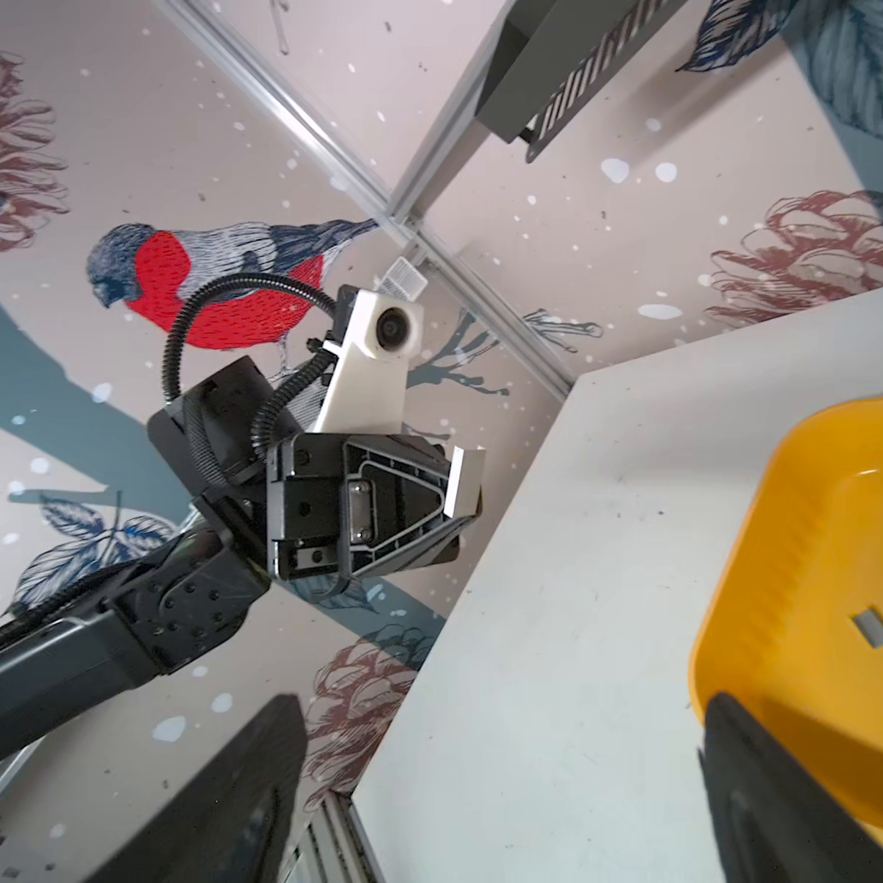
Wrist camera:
How close are the fingertips to the yellow tray at (738, 597), distance-wise?
Options: 52.1 centimetres | 19.2 centimetres | 31.6 centimetres
Answer: 31.6 centimetres
